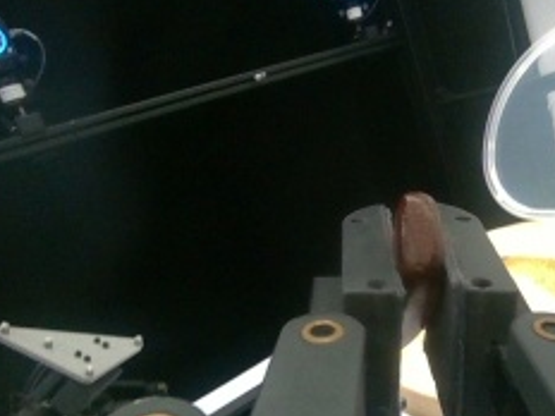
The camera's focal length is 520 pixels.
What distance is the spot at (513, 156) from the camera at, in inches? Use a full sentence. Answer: From the viewpoint of this photo, the spot at (513, 156) is 13.9in away.
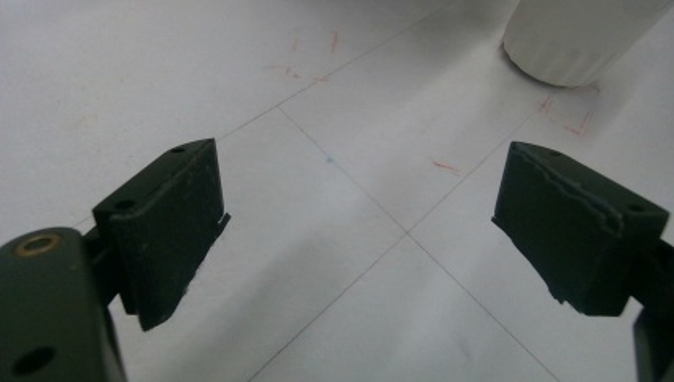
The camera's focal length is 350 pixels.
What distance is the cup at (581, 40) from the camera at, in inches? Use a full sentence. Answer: From the viewpoint of this photo, the cup at (581, 40) is 6.8in away.
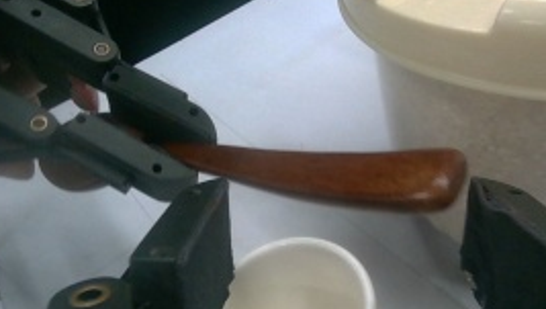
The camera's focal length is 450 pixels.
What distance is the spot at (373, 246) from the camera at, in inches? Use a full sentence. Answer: From the viewpoint of this photo, the spot at (373, 246) is 9.8in away.
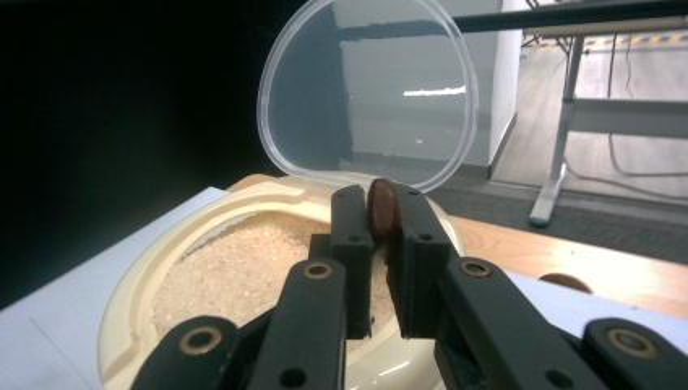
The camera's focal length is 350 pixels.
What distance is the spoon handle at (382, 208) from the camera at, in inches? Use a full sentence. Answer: From the viewpoint of this photo, the spoon handle at (382, 208) is 3.7in away.
